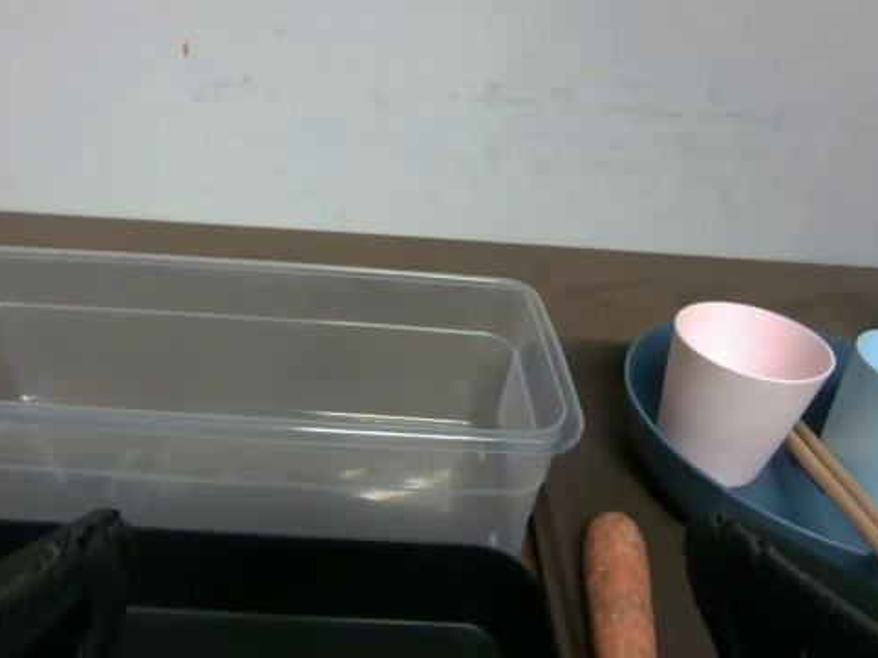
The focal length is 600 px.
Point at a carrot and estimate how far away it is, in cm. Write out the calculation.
Location: (617, 582)
Endpoints: (586, 589), (649, 582)
Span in pixels = √((649 - 586)² + (589 - 582)²) = 63 px
Physical span ≈ 2.7 cm
Depth = focal length · physical span / span in pixels = 600 · 2.7 / 63 = 25.7 cm
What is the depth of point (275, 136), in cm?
56.1
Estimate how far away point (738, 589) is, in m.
0.083
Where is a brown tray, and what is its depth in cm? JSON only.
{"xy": [597, 477], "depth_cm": 33.3}
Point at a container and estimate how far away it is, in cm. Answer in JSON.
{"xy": [207, 393], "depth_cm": 36.1}
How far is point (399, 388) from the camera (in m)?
0.356
